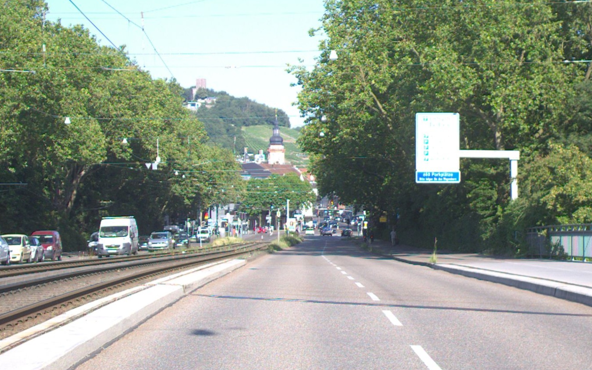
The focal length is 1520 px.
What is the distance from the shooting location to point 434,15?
71.3 m

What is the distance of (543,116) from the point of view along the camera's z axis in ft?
232

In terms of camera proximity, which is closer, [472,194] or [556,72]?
[556,72]

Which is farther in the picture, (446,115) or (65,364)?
(446,115)

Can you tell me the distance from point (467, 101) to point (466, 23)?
682 centimetres

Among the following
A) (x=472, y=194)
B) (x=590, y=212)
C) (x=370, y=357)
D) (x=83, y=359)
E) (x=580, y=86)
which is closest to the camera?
(x=83, y=359)

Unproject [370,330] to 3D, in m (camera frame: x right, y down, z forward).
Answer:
(0.91, 1.75, 18.50)

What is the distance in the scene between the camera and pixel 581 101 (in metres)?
69.2

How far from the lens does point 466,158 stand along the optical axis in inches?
2668

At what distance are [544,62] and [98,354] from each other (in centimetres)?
5332

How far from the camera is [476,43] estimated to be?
70153 millimetres

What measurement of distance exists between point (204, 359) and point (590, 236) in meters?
37.0

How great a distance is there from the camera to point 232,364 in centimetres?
1406

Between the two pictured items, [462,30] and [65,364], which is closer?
[65,364]

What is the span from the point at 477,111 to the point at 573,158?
15.2m

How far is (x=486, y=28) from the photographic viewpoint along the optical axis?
6765 cm

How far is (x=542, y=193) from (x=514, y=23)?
9287 mm

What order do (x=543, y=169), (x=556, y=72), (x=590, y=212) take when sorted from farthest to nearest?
1. (x=556, y=72)
2. (x=543, y=169)
3. (x=590, y=212)

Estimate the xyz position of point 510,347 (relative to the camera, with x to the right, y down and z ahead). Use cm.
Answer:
(229, 173, 1617)

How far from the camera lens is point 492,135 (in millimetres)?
72908

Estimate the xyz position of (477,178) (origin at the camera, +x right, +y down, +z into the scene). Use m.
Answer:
(9.45, -0.32, 79.33)

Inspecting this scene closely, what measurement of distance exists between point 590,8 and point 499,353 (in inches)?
2185

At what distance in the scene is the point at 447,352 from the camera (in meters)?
15.6
